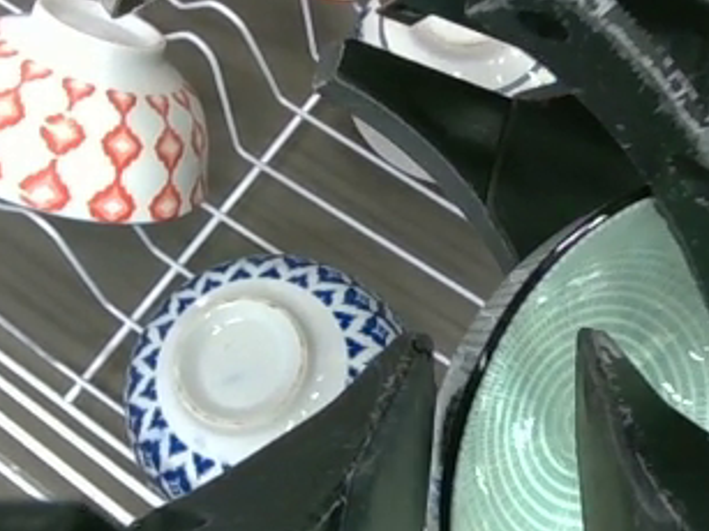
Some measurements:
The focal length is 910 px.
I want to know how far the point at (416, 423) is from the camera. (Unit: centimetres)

11.9 cm

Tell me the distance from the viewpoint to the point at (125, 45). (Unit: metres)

0.358 m

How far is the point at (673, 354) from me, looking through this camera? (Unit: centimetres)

15.5 cm

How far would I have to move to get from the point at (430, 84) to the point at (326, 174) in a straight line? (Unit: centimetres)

23.9 cm

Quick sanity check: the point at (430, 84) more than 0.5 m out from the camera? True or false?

False

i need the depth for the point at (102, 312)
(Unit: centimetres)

43.2 cm

